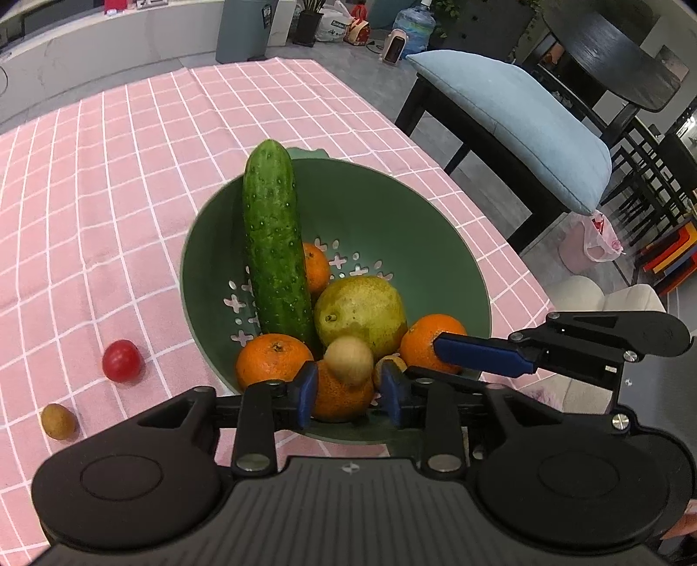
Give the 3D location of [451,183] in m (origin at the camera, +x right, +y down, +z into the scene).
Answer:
(0.140, -0.148, 0.420)

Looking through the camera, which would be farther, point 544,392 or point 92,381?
point 544,392

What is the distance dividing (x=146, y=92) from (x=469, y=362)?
51.0cm

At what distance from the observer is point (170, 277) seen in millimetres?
228

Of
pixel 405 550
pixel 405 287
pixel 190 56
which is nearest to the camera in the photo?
pixel 405 550

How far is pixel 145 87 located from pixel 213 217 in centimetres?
36.7

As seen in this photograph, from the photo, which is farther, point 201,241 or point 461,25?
point 461,25

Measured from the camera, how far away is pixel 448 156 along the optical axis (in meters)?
1.241

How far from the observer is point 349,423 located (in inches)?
6.60

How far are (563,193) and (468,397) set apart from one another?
19.14 inches

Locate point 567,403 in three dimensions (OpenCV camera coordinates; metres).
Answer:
(0.276, 0.144, 0.329)

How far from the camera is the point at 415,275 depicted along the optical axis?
0.266 meters

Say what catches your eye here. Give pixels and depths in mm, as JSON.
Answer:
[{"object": "cloth", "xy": [72, 304], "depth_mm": 186}, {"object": "shiny red cherry tomato", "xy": [122, 360], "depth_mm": 169}, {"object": "smooth green colander bowl", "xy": [391, 227], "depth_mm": 264}, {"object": "desk", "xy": [109, 183], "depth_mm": 248}]

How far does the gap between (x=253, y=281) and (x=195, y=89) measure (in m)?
0.365

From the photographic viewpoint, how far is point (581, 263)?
3.535 feet

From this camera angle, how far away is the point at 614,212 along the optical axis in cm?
204.9

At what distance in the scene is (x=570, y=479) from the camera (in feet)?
0.150

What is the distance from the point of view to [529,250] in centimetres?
112.0
